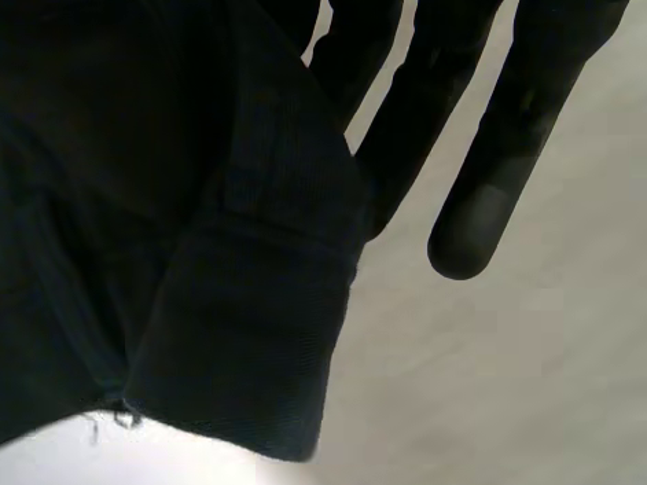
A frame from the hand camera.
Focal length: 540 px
Guess how far point [355, 458] is from the lens. Use cm.
59.1 cm

I want to know how far point [258, 482] is from the camera. Use cm.
54.5 cm

Range to point [621, 474], in cm?
51.4 cm

At what distance from the camera does point [625, 105] appear, in cm?
53.6 cm

Please report the distance between the lens and point [576, 226]. Use cm.
54.1 cm

